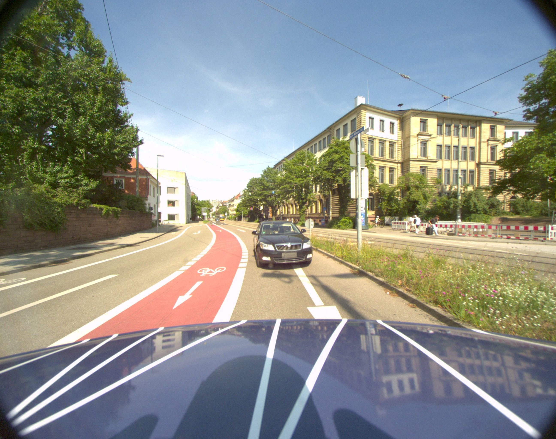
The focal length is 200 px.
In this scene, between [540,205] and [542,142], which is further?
[540,205]

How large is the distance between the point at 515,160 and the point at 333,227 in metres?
21.9

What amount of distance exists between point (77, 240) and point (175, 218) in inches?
1644

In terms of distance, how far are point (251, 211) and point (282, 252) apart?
243ft

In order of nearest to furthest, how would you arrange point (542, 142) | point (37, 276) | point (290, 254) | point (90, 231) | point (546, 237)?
point (290, 254)
point (37, 276)
point (90, 231)
point (546, 237)
point (542, 142)

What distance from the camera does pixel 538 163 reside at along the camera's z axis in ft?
63.2

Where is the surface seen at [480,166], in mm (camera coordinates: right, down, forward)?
(36784, -10109, 35669)

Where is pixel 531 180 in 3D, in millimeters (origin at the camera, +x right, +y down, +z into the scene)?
(26812, -4376, 20724)

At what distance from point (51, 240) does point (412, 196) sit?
3361 centimetres

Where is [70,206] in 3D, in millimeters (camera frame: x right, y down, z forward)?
(-12023, -892, 11237)

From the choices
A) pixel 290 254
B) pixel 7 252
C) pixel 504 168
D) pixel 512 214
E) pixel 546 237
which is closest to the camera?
pixel 290 254

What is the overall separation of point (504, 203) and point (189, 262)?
162 feet

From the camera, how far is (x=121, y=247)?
39.8 feet

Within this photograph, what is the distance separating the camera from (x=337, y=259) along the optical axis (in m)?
6.65

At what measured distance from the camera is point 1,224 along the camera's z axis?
26.8 ft

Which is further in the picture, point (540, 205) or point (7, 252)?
point (540, 205)

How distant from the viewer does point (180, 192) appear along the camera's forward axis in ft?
167

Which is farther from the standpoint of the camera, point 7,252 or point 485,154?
point 485,154

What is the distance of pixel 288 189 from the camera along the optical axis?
118ft

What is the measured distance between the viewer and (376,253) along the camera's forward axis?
639 cm

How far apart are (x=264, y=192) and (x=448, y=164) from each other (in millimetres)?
37613

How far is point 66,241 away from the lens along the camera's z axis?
11.1 metres

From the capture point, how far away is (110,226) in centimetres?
1549
